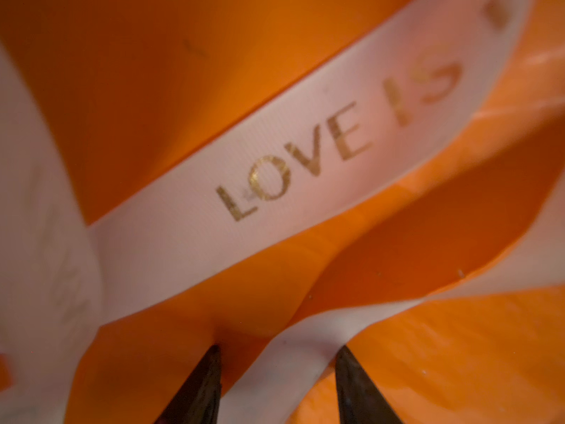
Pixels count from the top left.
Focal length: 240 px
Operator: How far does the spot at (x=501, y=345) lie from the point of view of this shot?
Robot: About 8.4 centimeters
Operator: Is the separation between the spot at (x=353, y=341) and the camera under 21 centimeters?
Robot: Yes
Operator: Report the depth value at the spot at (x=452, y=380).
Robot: About 8.9 centimeters
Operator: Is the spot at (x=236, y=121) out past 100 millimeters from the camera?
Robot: No
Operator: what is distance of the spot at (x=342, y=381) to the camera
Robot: About 7.9 centimeters
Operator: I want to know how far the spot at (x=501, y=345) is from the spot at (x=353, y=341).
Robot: About 5.2 centimeters
